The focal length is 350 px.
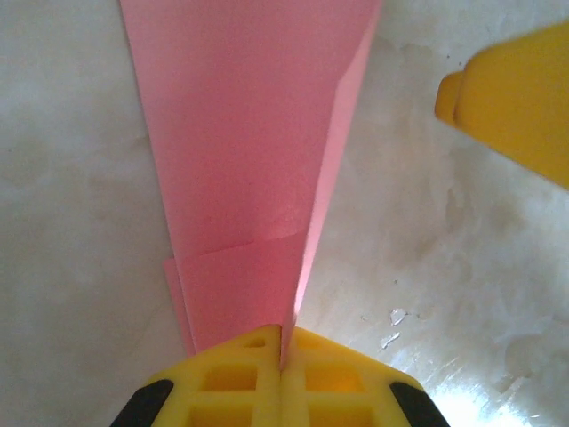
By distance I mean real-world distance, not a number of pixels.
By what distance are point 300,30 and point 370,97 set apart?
0.036 metres

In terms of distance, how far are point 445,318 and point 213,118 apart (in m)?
0.133

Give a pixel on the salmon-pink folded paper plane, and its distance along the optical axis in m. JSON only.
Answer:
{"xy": [240, 160], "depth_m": 0.107}

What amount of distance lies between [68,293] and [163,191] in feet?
0.115

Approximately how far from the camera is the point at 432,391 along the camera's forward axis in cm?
15.5

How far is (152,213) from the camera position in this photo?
3.81 inches

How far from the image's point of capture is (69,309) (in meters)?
0.088

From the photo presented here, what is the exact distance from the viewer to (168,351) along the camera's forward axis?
100 mm

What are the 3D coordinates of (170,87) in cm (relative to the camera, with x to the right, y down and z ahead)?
(-3.0, -3.6, 9.7)

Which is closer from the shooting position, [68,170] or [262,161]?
[68,170]

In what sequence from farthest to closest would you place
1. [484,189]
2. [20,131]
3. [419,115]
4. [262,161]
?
[484,189], [419,115], [262,161], [20,131]

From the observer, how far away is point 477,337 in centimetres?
16.9

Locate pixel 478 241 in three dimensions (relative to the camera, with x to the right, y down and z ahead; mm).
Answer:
(96, 12, 167)

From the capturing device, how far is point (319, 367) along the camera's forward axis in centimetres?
7.1

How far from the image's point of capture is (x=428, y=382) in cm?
15.3

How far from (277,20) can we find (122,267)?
89 millimetres

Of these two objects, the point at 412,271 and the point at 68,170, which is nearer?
the point at 68,170

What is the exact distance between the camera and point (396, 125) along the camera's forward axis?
139 mm
